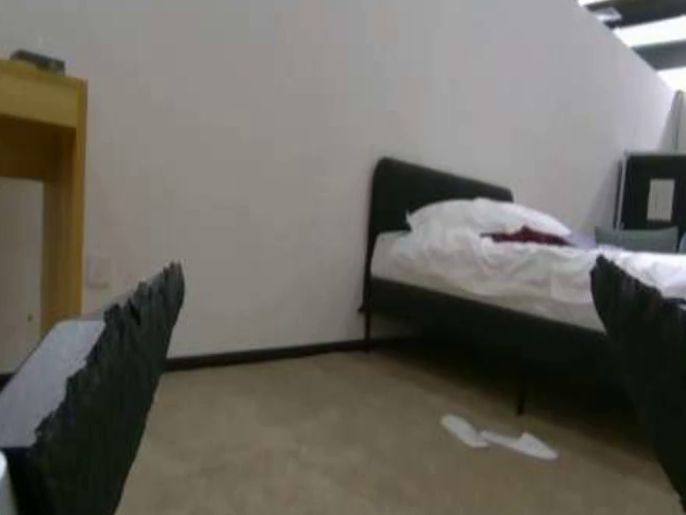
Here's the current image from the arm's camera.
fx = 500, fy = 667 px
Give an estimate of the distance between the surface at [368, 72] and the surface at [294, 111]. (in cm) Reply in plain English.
The actual distance between the surface at [368, 72] and the surface at [294, 111] is close to 49.9 cm.

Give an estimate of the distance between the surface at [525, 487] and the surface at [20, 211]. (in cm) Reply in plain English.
The actual distance between the surface at [525, 487] and the surface at [20, 211] is close to 179.2 cm.

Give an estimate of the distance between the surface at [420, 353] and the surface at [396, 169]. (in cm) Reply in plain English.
The actual distance between the surface at [420, 353] and the surface at [396, 169] is close to 78.8 cm.

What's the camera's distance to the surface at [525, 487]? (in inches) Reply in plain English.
From the viewpoint of this photo, the surface at [525, 487] is 57.6 in away.

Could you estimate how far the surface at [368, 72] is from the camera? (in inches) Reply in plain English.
Measured from the camera, the surface at [368, 72] is 105.4 in away.

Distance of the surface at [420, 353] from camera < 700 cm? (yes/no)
Yes

